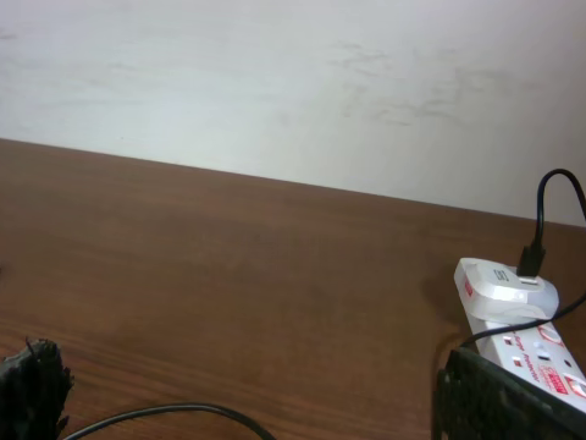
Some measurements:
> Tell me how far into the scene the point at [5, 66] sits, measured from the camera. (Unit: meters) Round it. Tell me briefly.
The point at [5, 66] sits 0.60 meters from the camera.
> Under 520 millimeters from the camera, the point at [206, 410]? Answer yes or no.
yes
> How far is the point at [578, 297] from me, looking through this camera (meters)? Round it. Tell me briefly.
The point at [578, 297] sits 0.45 meters from the camera.
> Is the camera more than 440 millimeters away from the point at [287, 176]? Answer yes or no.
yes
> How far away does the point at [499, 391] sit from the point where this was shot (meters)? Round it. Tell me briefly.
Looking through the camera, the point at [499, 391] is about 0.08 meters away.
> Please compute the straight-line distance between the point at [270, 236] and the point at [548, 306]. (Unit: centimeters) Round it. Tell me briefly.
The straight-line distance between the point at [270, 236] and the point at [548, 306] is 28 centimeters.
